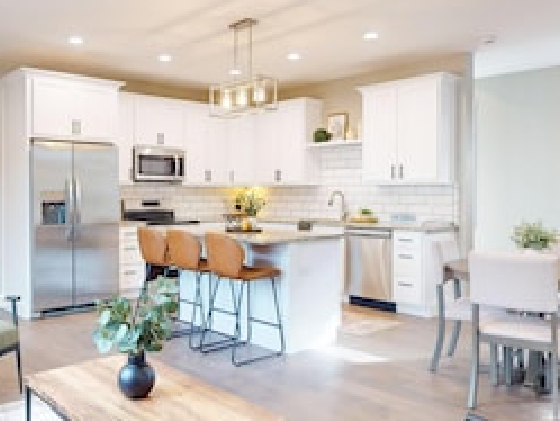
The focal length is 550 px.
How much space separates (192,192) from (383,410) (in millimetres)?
4646

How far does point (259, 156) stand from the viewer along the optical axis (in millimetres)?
7402

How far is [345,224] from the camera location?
649 cm

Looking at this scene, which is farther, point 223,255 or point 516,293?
point 223,255

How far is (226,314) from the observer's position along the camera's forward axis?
15.5ft

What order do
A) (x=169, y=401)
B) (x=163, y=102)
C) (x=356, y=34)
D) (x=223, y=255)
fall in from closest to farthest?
(x=169, y=401) → (x=223, y=255) → (x=356, y=34) → (x=163, y=102)

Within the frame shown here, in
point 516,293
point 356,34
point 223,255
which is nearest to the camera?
point 516,293

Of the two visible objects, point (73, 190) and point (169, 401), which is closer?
point (169, 401)

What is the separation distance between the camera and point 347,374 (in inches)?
151

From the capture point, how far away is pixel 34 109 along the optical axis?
5.31m

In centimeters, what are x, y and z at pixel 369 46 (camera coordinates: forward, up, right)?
(535, 161, 86)

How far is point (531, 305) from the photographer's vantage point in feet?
10.1

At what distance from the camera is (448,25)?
473cm

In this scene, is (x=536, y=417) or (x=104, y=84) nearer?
(x=536, y=417)

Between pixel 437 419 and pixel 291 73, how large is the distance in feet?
14.8

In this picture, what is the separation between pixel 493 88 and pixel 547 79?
0.65 metres

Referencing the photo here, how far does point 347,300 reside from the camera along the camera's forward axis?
6.35m

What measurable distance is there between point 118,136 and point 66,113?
2.37 ft

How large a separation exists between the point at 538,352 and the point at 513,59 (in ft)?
12.5

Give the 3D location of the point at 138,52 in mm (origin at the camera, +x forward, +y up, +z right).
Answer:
(5446, 1603, -1450)

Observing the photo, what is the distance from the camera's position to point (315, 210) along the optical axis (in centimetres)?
718

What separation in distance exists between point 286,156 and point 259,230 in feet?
8.09

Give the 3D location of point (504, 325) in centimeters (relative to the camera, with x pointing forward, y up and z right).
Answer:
(333, -67, 132)
